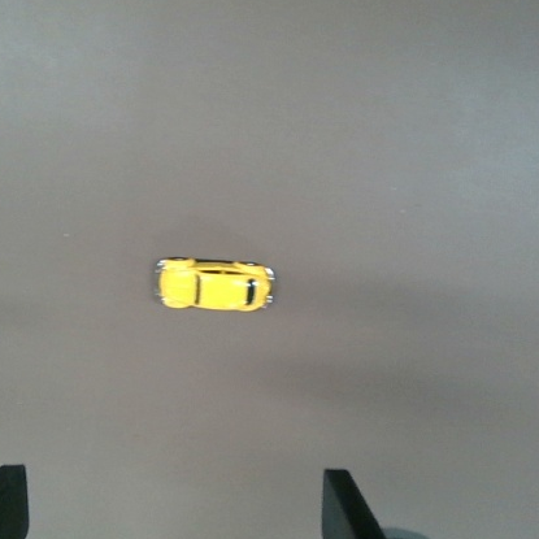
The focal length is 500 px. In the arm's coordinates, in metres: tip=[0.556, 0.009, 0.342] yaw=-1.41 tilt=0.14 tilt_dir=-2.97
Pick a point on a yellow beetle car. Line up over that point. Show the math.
Yellow beetle car: at (190, 282)
Going straight down, the gripper lands at: (196, 277)
Error right in the picture ~ -0.005 m
Error up in the picture ~ -0.005 m
Picture right, in the arm's axes = (cos(yaw), sin(yaw)) = (cos(-1.41), sin(-1.41)) = (0.160, -0.987)
Picture up, in the arm's axes = (-sin(yaw), cos(yaw)) = (0.987, 0.160)
Move = error right * picture right + error up * picture up = -0.005 * (0.160, -0.987) + (-0.005) * (0.987, 0.160) = (-0.006, 0.004) m
Goal = tip + move = (0.556, 0.009) + (-0.006, 0.004) = (0.550, 0.013) m
Distance to move = sqrt((-0.006)**2 + 0.004**2) = 0.007 m
Lined up to begin with (within 0.02 m)? 0.007 < 0.02, so yes
